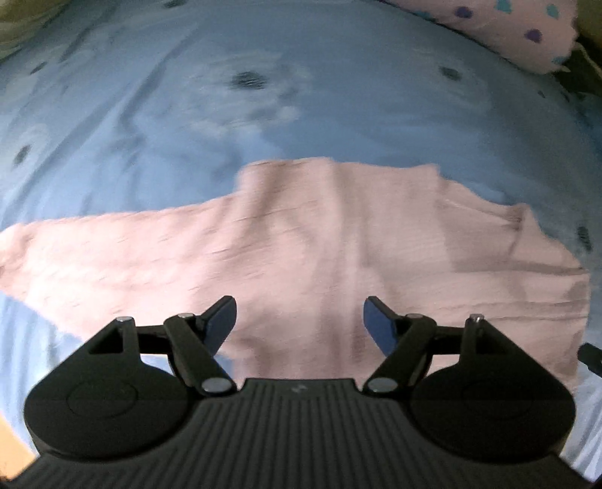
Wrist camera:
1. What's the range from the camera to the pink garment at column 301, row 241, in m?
0.24 meters
